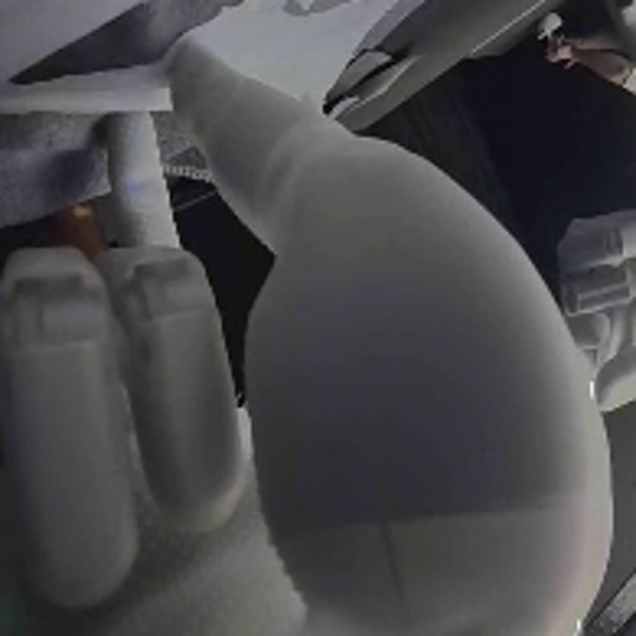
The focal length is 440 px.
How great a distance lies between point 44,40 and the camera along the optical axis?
0.06 meters

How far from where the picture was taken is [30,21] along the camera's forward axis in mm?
58

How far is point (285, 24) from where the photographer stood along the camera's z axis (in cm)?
13.6

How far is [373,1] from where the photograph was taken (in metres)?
0.17

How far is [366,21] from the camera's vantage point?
0.18 meters

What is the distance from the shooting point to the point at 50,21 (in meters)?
0.06
